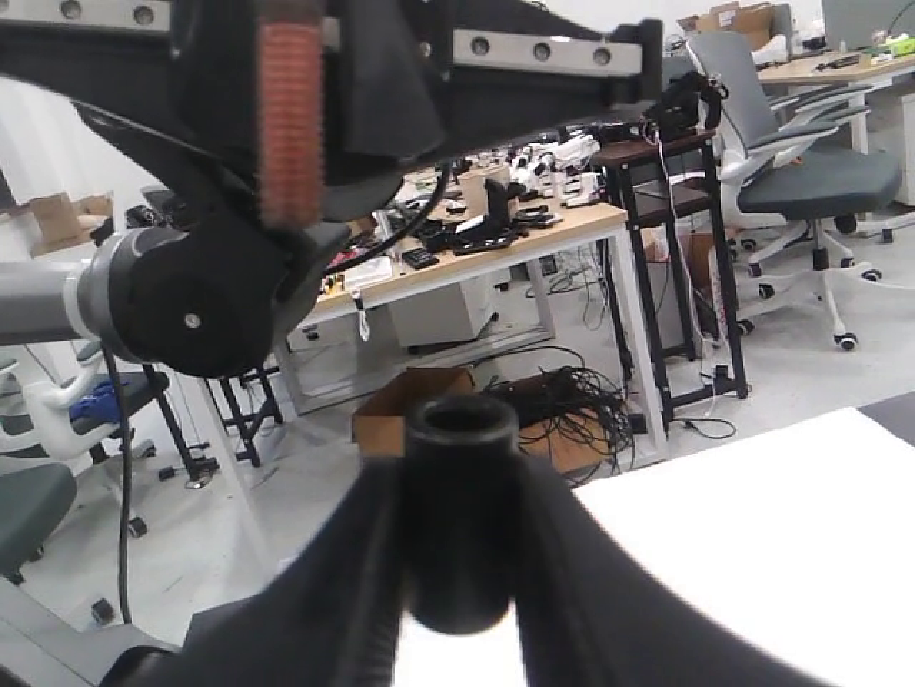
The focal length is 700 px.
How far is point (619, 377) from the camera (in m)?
2.514
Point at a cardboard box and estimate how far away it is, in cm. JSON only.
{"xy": [379, 418], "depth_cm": 215.9}
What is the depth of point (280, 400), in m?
3.118
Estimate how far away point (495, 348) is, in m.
3.085
